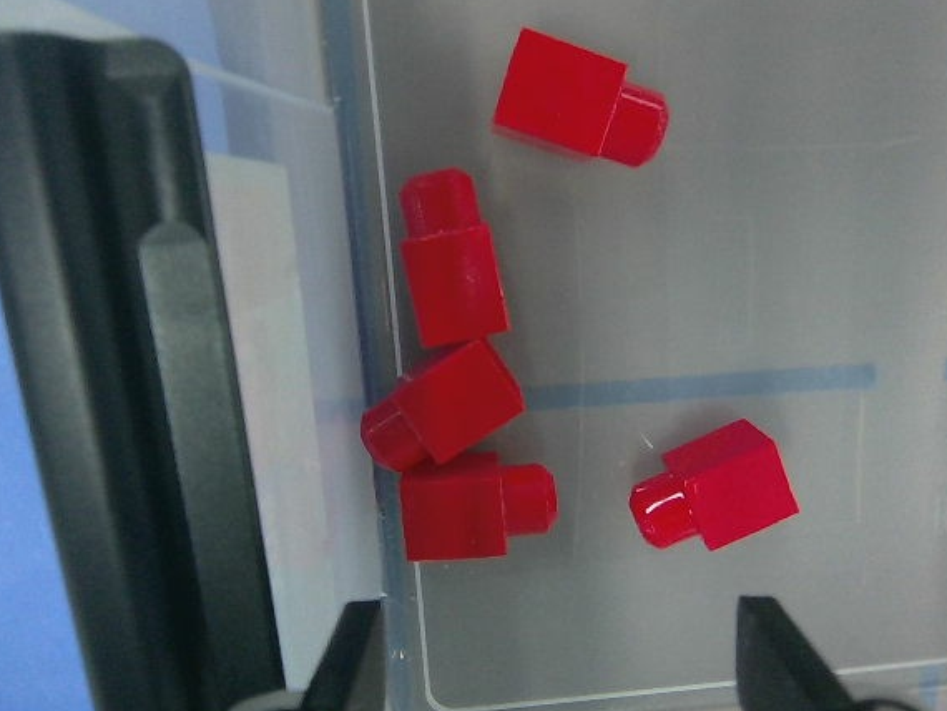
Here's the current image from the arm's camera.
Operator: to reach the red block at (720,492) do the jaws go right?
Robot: Yes.
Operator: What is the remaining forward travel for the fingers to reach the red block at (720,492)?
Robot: Around 5.0 in to go.
